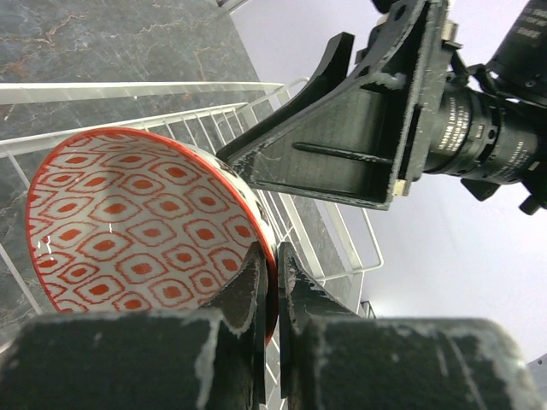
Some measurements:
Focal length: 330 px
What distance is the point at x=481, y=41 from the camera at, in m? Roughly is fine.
0.57
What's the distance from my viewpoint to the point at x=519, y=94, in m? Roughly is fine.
0.20
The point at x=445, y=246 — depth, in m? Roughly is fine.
0.70
